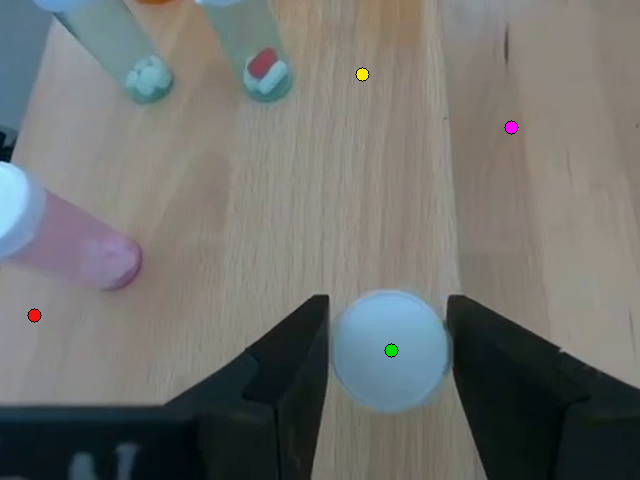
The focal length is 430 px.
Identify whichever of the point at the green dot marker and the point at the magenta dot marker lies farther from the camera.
the point at the magenta dot marker
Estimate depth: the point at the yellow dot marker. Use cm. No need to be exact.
19 cm
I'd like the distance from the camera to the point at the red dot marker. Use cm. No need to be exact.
18 cm
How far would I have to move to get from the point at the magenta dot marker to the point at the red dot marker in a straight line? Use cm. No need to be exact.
24 cm
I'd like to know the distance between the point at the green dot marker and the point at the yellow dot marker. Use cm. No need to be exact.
14 cm
